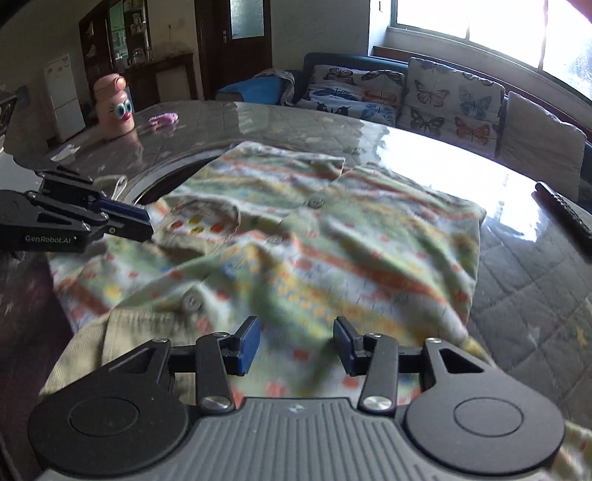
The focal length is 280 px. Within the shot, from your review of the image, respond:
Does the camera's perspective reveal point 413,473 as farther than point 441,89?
No

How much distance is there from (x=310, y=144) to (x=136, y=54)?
321.7 cm

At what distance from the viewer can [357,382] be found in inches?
5.70

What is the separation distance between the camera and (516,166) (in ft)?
3.716

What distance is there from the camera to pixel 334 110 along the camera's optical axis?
4.608ft

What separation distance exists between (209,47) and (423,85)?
6.841 ft

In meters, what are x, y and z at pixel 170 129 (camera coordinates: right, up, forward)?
(-0.256, 0.257, 0.474)

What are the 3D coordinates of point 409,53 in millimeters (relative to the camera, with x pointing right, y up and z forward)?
(809, 1456, 1448)

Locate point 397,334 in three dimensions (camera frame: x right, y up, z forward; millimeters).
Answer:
(65, -50, 164)

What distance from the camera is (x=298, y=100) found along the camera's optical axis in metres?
1.611

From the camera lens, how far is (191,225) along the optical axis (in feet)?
0.834

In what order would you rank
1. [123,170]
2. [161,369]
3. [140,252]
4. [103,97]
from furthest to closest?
[103,97] → [123,170] → [140,252] → [161,369]

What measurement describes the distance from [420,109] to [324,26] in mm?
951

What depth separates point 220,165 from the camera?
33.7 centimetres

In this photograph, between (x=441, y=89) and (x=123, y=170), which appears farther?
(x=441, y=89)

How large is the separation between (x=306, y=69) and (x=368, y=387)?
2.042 m

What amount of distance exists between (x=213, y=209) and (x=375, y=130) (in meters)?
0.329

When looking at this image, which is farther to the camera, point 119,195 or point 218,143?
point 218,143

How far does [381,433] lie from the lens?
45 millimetres

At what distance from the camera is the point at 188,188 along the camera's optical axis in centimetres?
30.5

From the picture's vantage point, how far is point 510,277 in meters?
0.203

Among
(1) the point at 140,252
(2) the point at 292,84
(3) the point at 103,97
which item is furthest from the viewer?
(2) the point at 292,84

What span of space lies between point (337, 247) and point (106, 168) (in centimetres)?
41.7
